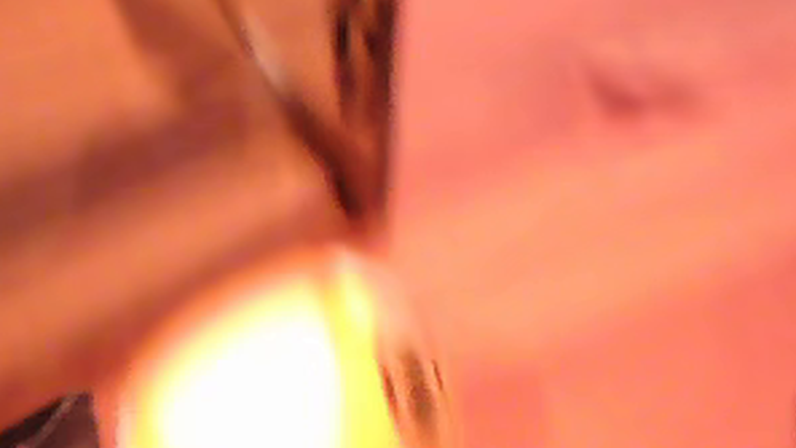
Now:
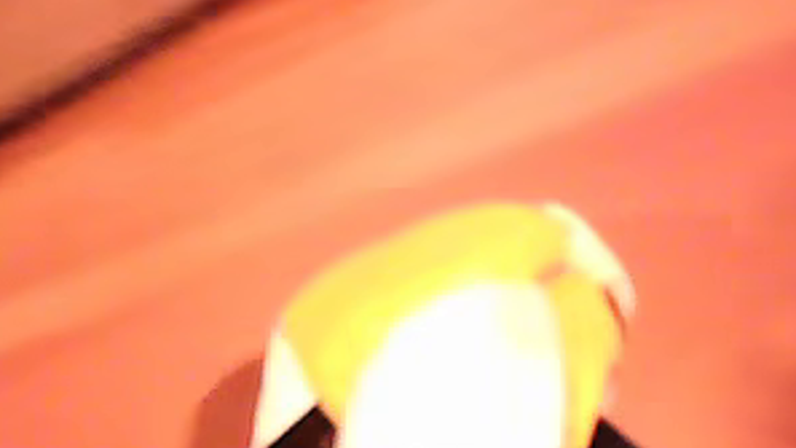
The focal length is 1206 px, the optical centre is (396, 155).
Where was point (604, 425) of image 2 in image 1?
on the gripper
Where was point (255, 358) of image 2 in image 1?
out of view
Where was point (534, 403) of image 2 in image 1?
moved
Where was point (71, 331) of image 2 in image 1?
out of view
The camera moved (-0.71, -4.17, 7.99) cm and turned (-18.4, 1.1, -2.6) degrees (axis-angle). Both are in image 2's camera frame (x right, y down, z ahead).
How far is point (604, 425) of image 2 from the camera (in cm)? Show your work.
Same point in image 1: it moves with the camera, so can't triangulate
Depth ~ 11.5 cm
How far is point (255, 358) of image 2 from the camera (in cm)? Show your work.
Same point in image 1: out of view, so can't triangulate
Depth ~ 16.9 cm
